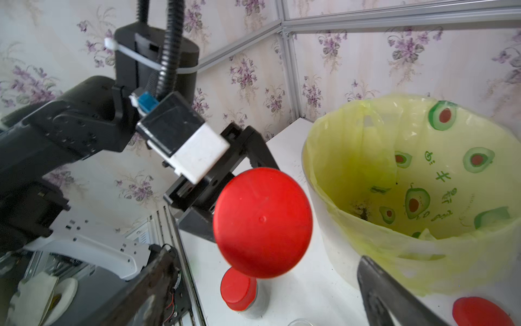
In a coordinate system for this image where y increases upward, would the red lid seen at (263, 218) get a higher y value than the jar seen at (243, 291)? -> Yes.
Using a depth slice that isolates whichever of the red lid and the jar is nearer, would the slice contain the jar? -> No.
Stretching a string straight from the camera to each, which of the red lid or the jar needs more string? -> The jar.
